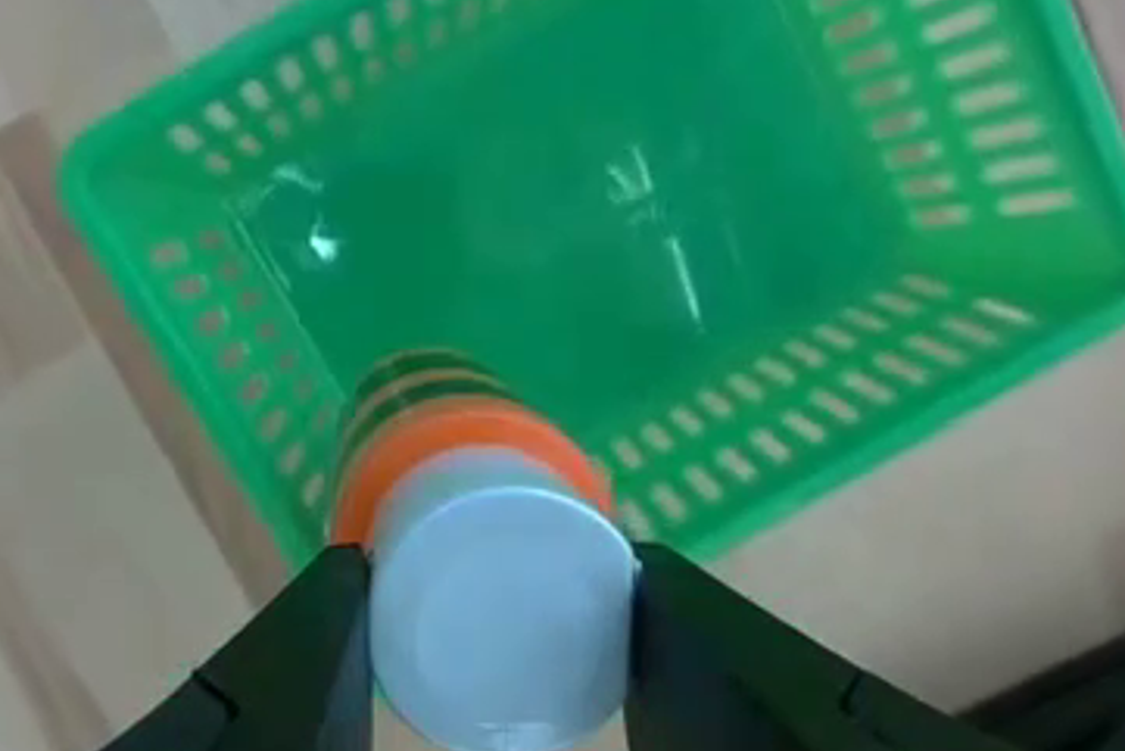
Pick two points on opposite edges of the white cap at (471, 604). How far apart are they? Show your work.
Real size ≈ 2.4 cm
Edge pixels: (372, 604), (631, 604)
Size in pixels = 631 − 372 = 259 px
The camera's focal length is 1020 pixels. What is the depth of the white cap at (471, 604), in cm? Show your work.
Depth = focal length × real size ÷ size in pixels = 1020 × 2.4 ÷ 259 = 9.5 cm
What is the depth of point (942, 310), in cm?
19.9
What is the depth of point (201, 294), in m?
0.180
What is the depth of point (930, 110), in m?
0.192
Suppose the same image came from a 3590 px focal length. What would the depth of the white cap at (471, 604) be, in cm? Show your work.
Depth = focal length × real size ÷ size in pixels = 3590 × 2.4 ÷ 259 = 33.3 cm
